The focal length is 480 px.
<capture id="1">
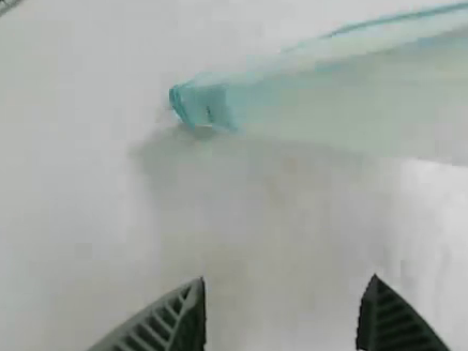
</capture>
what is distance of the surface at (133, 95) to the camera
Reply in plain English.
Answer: The depth is 35 cm.
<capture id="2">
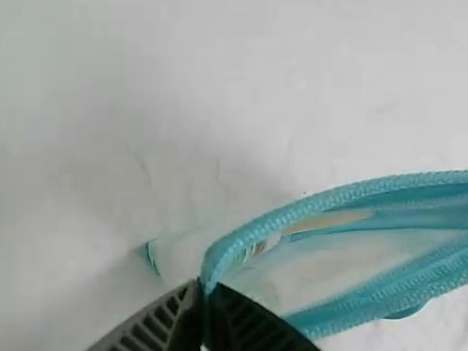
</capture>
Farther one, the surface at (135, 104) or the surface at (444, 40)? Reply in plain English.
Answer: It would be the surface at (444, 40).
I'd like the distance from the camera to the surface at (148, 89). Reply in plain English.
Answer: Approximately 38 cm.
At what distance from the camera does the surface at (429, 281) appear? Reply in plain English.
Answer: I'd say 18 cm.
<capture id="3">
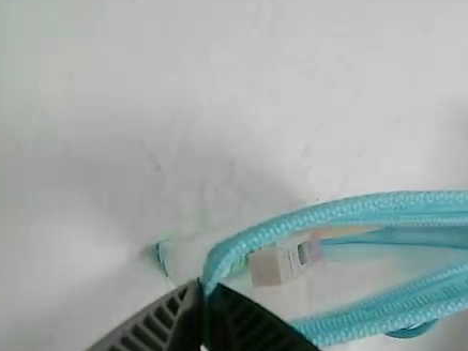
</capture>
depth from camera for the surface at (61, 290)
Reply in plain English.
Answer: Looks like 31 cm.
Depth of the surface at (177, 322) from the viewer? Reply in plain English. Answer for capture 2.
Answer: Around 11 cm.
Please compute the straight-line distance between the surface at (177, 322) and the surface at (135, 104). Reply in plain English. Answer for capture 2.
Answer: Close to 28 cm.
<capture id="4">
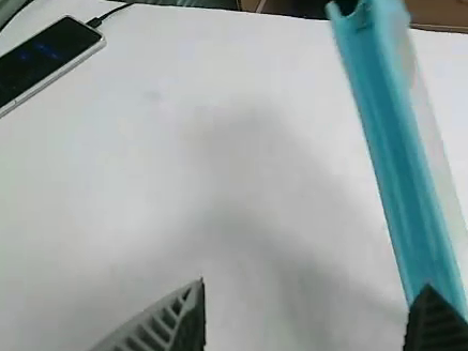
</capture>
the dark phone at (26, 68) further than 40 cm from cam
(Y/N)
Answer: Y
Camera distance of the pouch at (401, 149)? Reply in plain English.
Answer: Roughly 21 cm.
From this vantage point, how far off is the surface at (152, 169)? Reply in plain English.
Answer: I'd estimate 43 cm.
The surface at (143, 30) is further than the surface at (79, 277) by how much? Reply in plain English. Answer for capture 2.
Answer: Depth difference is 9 cm.
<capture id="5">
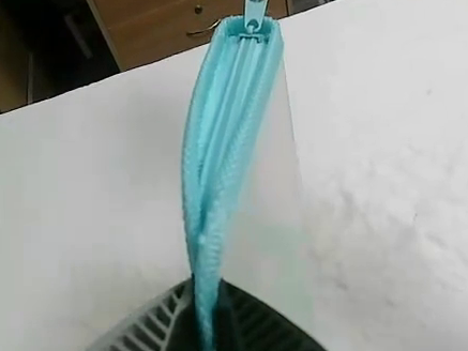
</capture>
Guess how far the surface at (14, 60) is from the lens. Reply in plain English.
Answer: It's 138 cm away.
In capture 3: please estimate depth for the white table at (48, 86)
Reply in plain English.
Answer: 37 cm.
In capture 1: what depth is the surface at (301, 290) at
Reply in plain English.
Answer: The depth is 24 cm.
